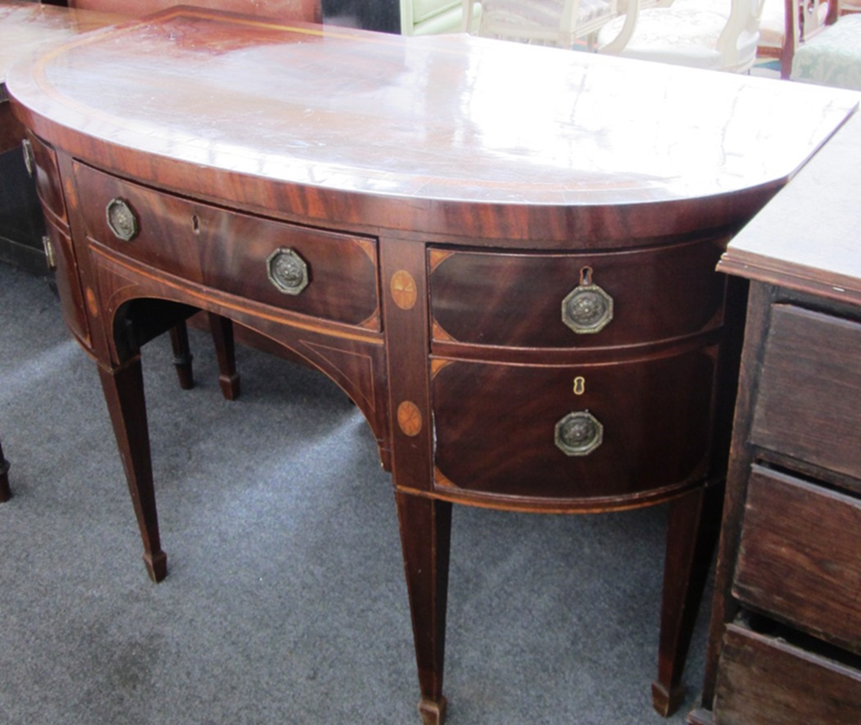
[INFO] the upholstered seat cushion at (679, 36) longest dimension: 0.50 m
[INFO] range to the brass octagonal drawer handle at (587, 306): 1.85 m
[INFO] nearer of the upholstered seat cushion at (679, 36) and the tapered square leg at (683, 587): the tapered square leg
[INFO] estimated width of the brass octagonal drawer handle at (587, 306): 0.06 m
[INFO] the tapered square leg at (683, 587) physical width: 0.06 m
